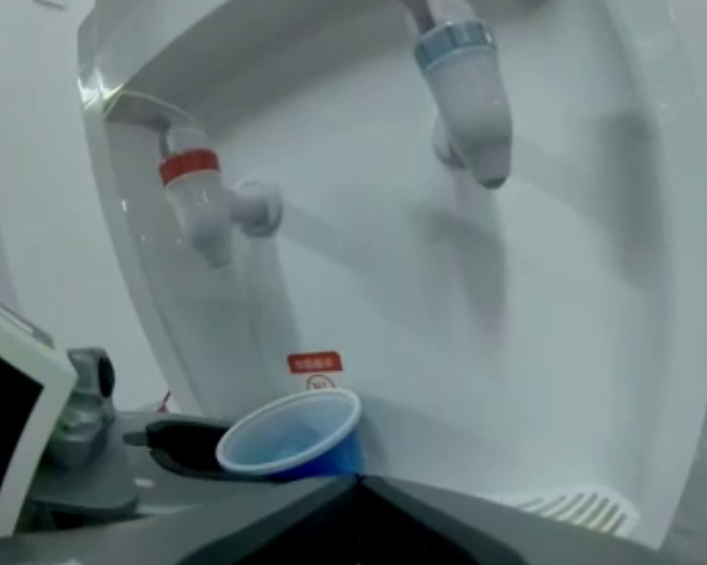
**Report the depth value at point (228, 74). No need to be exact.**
about 153 mm

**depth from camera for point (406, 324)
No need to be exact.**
about 153 mm

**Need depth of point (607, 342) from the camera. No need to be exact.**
about 120 mm

